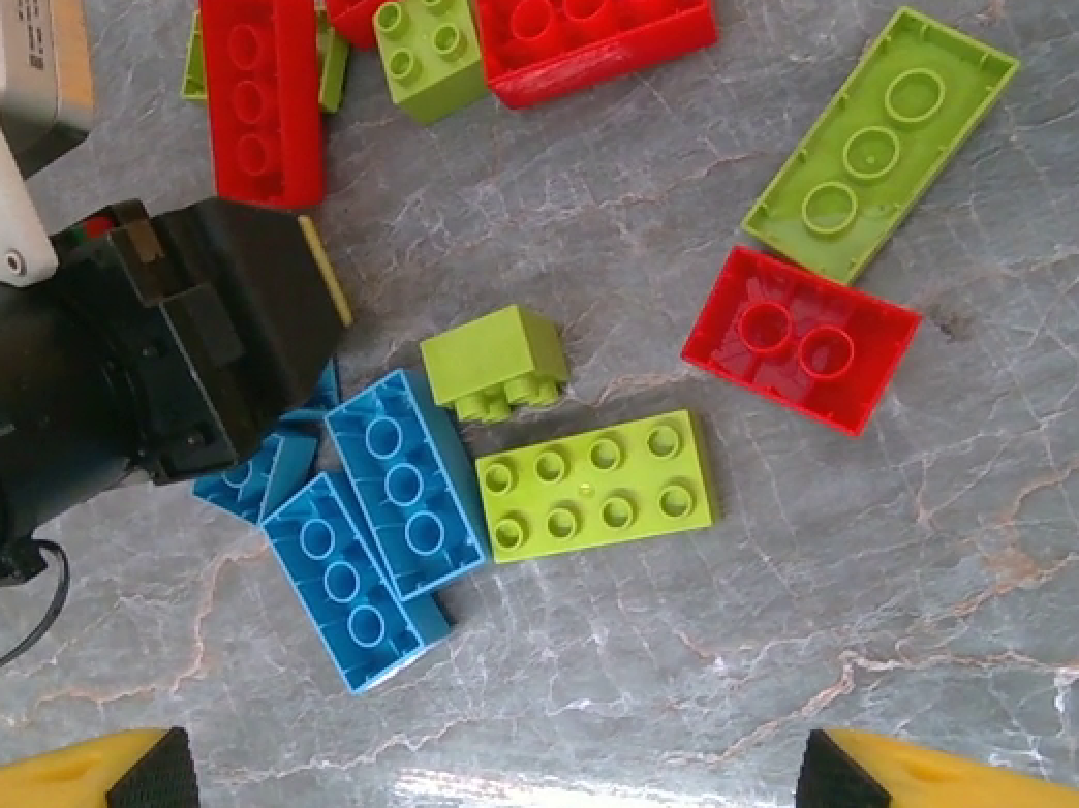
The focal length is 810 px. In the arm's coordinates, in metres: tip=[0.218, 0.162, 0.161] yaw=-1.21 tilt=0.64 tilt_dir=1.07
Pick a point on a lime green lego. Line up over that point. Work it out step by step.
Lime green lego: at (927, 81)
Going straight down, the gripper lands at: (724, 596)
Error right in the picture ≈ 0.052 m
Error up in the picture ≈ 0.132 m
Picture right, in the arm's axes = (cos(yaw), sin(yaw)) = (cos(-1.21), sin(-1.21)) = (0.353, -0.936)
Picture up, in the arm's axes = (-sin(yaw), cos(yaw)) = (0.936, 0.353)
Move = error right × picture right + error up × picture up = 0.052 × (0.353, -0.936) + 0.132 × (0.936, 0.353) = (0.142, -0.002) m
Goal = tip + move = (0.218, 0.162) + (0.142, -0.002) = (0.360, 0.160) m
Length of the move = √(0.142² + (-0.002)²) = 0.142 m
Lined up to begin with (within 0.02 m)? 0.142 ≥ 0.02, so no
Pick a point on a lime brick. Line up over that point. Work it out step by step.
Lime brick: at (495, 364)
Going straight down, the gripper lands at: (724, 596)
Error right in the picture ≈ -0.055 m
Error up in the picture ≈ 0.064 m
Picture right, in the arm's axes = (cos(yaw), sin(yaw)) = (cos(-1.21), sin(-1.21)) = (0.353, -0.936)
Picture up, in the arm's axes = (-sin(yaw), cos(yaw)) = (0.936, 0.353)
Move = error right × picture right + error up × picture up = -0.055 × (0.353, -0.936) + 0.064 × (0.936, 0.353) = (0.040, 0.074) m
Goal = tip + move = (0.218, 0.162) + (0.040, 0.074) = (0.258, 0.236) m
Length of the move = √(0.040² + 0.074²) = 0.084 m
Lined up to begin with (within 0.02 m)? 0.084 ≥ 0.02, so no
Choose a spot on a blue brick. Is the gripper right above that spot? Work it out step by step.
Blue brick: at (397, 443)
Going straight down, the gripper lands at: (724, 596)
Error right in the picture ≈ -0.097 m
Error up in the picture ≈ 0.044 m
Picture right, in the arm's axes = (cos(yaw), sin(yaw)) = (cos(-1.21), sin(-1.21)) = (0.353, -0.936)
Picture up, in the arm's axes = (-sin(yaw), cos(yaw)) = (0.936, 0.353)
Move = error right × picture right + error up × picture up = -0.097 × (0.353, -0.936) + 0.044 × (0.936, 0.353) = (0.007, 0.106) m
Goal = tip + move = (0.218, 0.162) + (0.007, 0.106) = (0.225, 0.268) m
Length of the move = √(0.007² + 0.106²) = 0.106 m
Lined up (within 0.02 m)? 0.106 ≥ 0.02, so no
